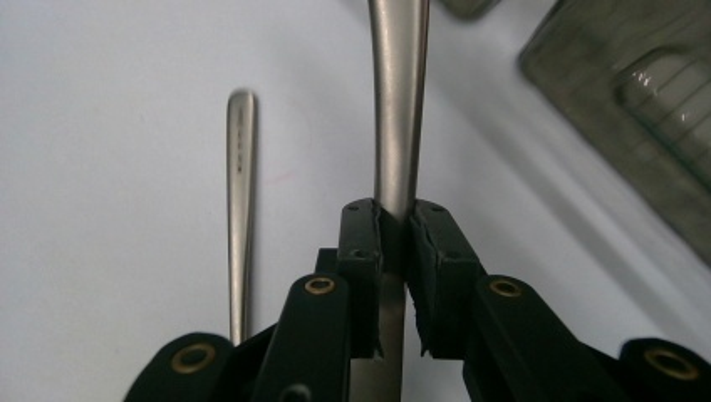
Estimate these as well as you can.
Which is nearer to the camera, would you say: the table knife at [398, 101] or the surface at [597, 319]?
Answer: the table knife at [398, 101]
